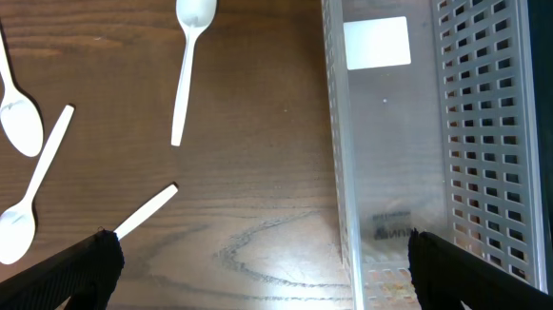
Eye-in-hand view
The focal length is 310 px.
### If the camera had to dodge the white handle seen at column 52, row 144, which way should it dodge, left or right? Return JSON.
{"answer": "right"}

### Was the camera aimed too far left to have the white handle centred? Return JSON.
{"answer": "no"}

